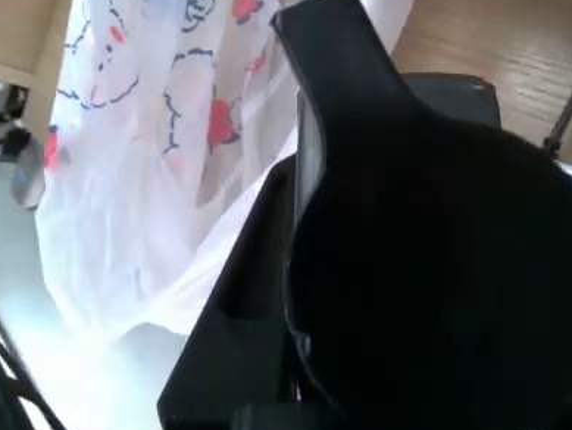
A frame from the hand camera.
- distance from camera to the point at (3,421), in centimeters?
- 48.3 centimeters
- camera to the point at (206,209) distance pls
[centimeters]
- 36.2 centimeters
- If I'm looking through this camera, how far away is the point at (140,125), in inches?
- 13.6 inches
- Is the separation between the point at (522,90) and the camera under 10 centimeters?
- no
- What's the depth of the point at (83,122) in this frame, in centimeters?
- 32.1 centimeters
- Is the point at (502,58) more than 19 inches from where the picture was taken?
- no
